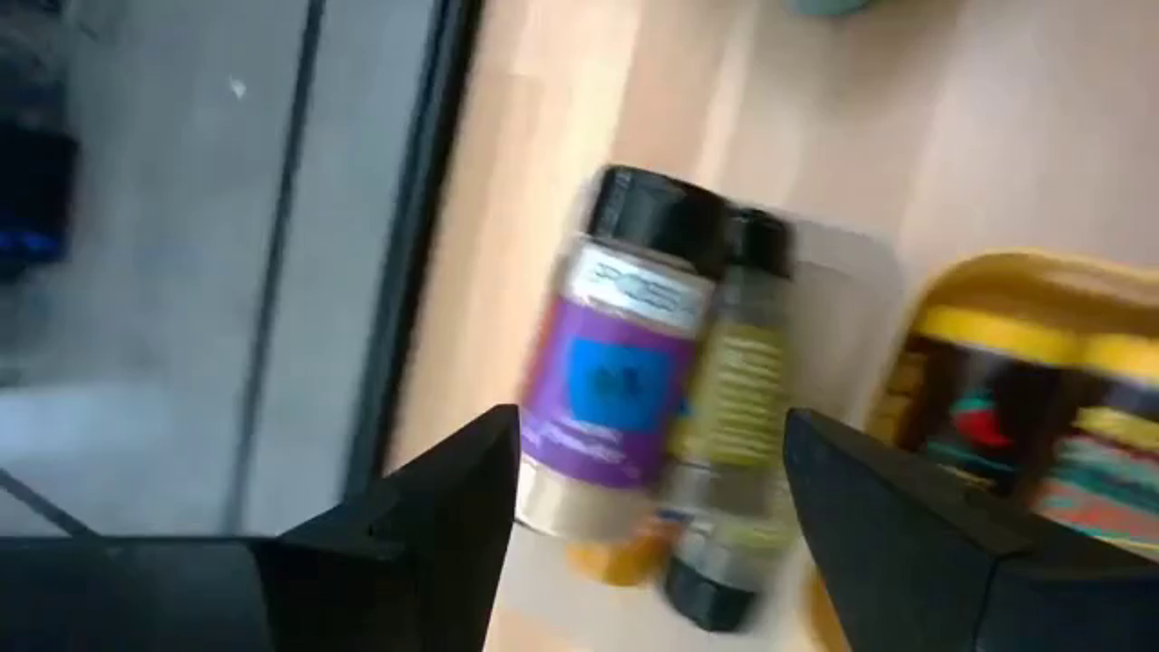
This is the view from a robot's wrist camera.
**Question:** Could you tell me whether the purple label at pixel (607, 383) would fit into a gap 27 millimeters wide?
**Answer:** no

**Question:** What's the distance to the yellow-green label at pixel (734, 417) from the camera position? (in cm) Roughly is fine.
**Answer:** 19 centimeters

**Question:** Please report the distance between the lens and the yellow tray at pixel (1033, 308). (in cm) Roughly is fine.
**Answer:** 19 centimeters

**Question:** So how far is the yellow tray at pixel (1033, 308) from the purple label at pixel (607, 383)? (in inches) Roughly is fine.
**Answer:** 6 inches

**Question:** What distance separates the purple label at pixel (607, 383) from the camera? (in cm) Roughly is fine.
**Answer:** 17 centimeters

